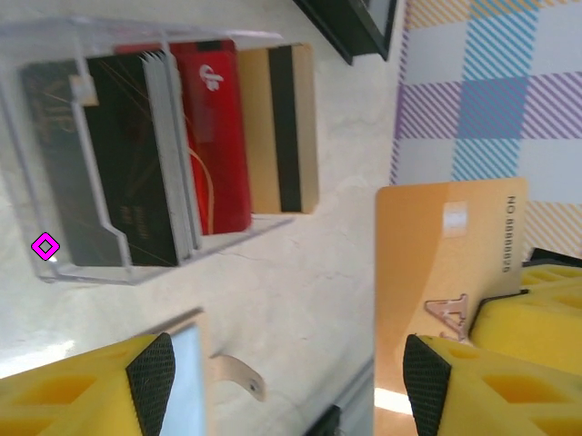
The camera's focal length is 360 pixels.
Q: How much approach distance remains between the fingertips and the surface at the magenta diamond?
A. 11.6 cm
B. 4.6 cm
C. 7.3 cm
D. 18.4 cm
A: C. 7.3 cm
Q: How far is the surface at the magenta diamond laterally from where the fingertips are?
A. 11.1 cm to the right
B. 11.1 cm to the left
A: B. 11.1 cm to the left
